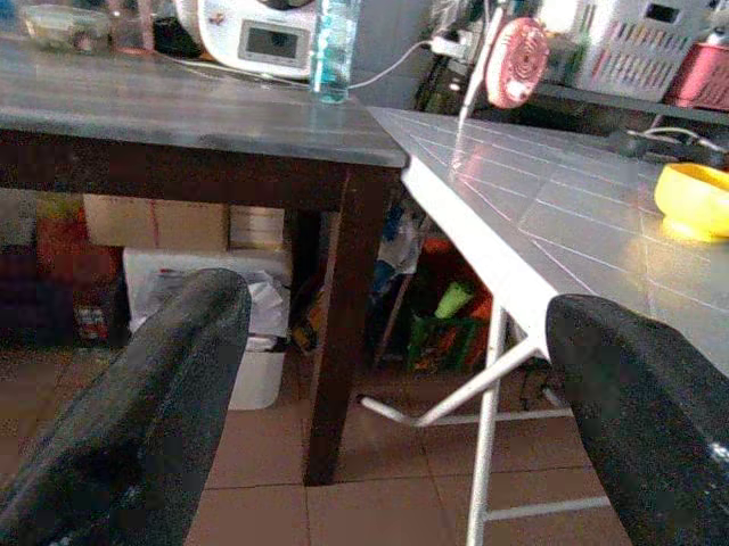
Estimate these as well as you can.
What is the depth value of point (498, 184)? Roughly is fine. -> 0.52m
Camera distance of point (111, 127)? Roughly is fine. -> 0.49m
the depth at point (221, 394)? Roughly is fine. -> 0.08m
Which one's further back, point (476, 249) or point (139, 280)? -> point (139, 280)
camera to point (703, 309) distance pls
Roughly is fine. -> 0.33m
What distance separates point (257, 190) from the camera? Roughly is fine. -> 0.59m
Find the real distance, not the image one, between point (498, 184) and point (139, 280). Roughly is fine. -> 0.88m
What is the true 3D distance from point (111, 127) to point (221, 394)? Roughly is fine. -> 0.51m
